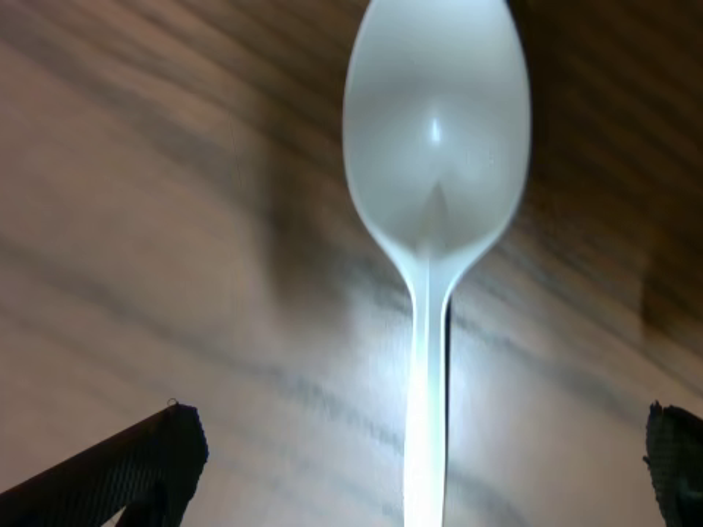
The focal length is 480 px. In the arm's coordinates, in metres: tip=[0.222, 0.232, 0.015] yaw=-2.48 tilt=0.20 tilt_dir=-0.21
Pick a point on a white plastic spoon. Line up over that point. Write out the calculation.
White plastic spoon: pixel (437, 90)
Spot straight below the gripper: (428, 369)
Offset right in the image ~ 0.001 m
Offset up in the image ~ 0.065 m
Image right, in the arm's axes = (cos(yaw), sin(yaw)) = (cos(-2.48), sin(-2.48)) = (-0.789, -0.614)
Image up, in the arm's axes = (-sin(yaw), cos(yaw)) = (0.614, -0.789)
Move = offset right * image right + offset up * image up = 0.001 * (-0.789, -0.614) + 0.065 * (0.614, -0.789) = (0.039, -0.052) m
Target = tip + move = (0.222, 0.232) + (0.039, -0.052) = (0.261, 0.180) m
Length of the move = sqrt(0.039**2 + (-0.052)**2) = 0.065 m
Lined up to begin with (within 0.02 m)? 0.065 >= 0.02, so no
